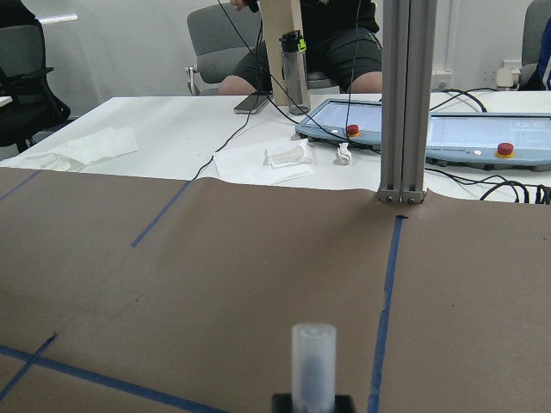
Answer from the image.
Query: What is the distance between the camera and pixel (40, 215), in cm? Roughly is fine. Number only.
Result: 76
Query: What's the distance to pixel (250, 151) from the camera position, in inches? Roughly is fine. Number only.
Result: 42
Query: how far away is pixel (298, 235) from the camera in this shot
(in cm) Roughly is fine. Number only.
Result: 60
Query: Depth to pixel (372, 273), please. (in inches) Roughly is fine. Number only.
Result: 21
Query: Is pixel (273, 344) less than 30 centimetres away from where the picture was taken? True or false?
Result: false
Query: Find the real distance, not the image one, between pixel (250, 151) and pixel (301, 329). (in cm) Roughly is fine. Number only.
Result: 94
